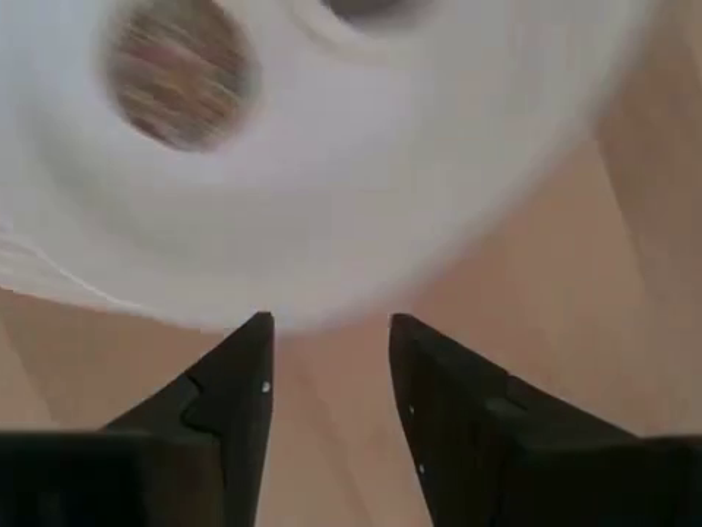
Input: If the end effector should aim straight at the white plate at (405,126), what in-plane move is needed?
Output: right: 3.1 cm, up: 4.0 cm
Input: remaining TCP advance to the white plate at (405,126)?
Output: 8.4 cm
